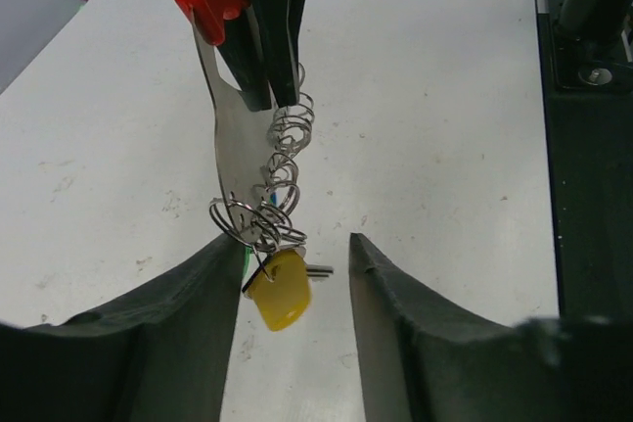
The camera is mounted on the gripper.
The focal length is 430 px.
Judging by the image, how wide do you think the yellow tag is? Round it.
around 2 cm
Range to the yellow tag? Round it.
around 15 cm
